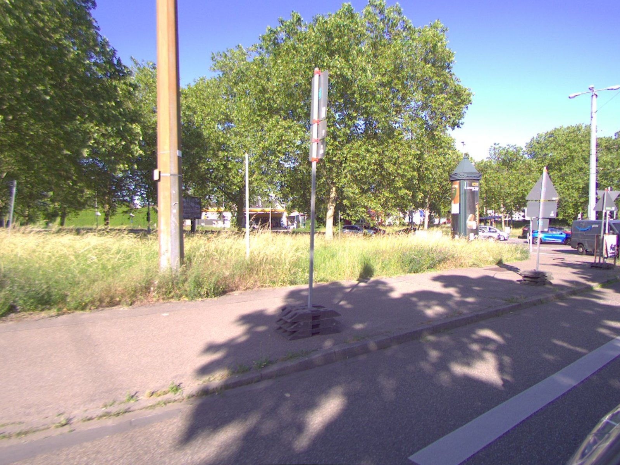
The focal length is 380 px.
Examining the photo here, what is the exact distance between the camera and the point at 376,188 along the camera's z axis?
29565 mm

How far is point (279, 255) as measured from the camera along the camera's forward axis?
358 inches

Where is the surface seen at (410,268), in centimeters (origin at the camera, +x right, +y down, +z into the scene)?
(297, 102, 1137)

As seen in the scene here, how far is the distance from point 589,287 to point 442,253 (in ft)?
12.7

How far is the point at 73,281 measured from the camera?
6.16 meters

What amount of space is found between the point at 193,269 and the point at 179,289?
17.6 inches

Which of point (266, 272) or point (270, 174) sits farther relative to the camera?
point (270, 174)

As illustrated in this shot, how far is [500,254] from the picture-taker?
14.9 m

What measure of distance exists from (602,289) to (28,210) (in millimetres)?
71010

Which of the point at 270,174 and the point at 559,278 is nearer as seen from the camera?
the point at 559,278

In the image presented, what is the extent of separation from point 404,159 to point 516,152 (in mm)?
43709

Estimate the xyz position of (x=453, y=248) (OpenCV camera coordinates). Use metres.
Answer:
(4.84, 0.53, 13.06)

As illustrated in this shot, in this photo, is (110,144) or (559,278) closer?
(559,278)

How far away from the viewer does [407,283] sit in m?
9.34

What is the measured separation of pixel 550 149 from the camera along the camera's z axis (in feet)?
246

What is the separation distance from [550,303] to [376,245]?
15.4 feet

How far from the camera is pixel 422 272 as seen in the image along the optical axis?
36.6 ft

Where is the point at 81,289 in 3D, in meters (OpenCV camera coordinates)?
(-3.63, 0.87, 6.07)

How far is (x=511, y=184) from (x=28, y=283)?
71.3m

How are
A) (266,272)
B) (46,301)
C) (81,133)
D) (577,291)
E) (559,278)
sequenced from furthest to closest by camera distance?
1. (81,133)
2. (559,278)
3. (577,291)
4. (266,272)
5. (46,301)

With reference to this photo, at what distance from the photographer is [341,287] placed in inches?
336

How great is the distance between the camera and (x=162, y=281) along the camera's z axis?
6.97m

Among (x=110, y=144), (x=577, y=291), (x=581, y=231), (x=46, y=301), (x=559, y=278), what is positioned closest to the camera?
(x=46, y=301)
